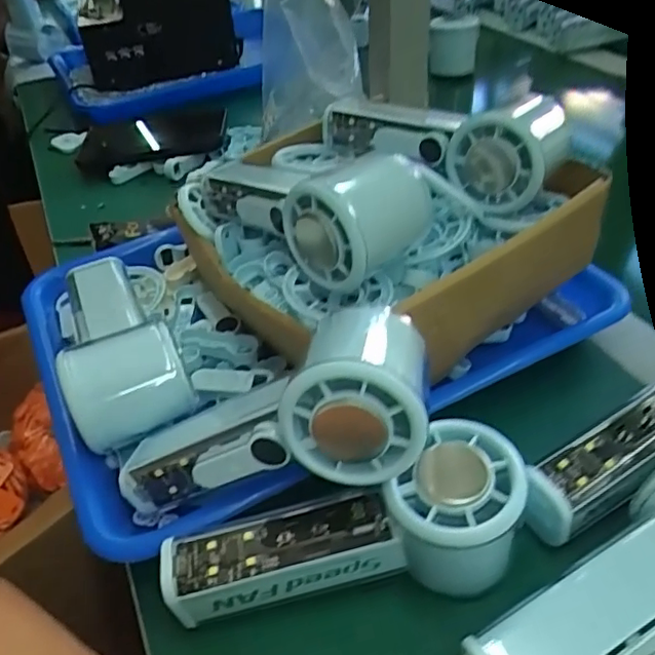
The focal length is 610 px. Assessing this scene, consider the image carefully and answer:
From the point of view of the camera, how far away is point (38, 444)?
71.7 centimetres

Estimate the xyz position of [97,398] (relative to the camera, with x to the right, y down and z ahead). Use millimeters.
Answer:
(-117, 36, 307)

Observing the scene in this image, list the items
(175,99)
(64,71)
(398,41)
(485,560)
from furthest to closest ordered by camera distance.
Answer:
(64,71)
(175,99)
(398,41)
(485,560)

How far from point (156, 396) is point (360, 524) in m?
0.125

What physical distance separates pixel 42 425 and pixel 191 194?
471 mm

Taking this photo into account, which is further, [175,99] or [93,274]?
[175,99]

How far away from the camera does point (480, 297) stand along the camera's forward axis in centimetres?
31.5

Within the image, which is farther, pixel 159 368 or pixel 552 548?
pixel 159 368

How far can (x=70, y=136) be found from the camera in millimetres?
631

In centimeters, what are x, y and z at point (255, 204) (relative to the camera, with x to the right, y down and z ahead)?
(-4.2, -7.1, 34.9)

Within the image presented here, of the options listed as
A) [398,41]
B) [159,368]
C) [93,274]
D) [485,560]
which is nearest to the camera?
[485,560]

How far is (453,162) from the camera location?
0.353 meters

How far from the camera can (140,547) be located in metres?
0.269

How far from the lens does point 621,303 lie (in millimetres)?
358

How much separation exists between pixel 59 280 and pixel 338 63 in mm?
246

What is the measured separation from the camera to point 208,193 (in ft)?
1.239

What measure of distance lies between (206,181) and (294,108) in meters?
0.177

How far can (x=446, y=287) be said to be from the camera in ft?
0.963

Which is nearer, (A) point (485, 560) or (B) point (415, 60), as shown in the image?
(A) point (485, 560)

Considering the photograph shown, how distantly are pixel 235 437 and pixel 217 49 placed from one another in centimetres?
72.6

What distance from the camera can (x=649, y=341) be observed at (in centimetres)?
34.9

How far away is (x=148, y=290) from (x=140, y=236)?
0.145 feet

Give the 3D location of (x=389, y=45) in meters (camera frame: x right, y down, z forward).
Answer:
(0.053, -0.241, 0.519)
